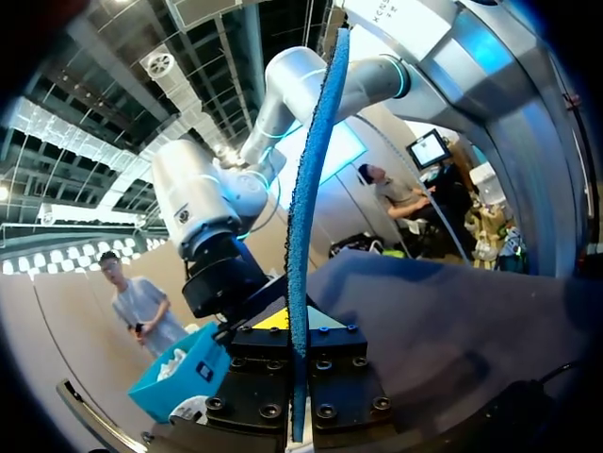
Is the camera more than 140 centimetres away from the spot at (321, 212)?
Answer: yes
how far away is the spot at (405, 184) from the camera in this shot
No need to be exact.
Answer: 174 centimetres
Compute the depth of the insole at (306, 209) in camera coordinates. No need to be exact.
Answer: 7 centimetres
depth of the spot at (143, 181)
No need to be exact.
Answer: 429 centimetres
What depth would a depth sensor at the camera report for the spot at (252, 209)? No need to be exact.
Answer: 35 centimetres
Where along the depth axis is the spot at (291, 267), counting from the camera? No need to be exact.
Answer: 7 centimetres
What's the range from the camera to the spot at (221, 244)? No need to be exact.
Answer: 22 centimetres
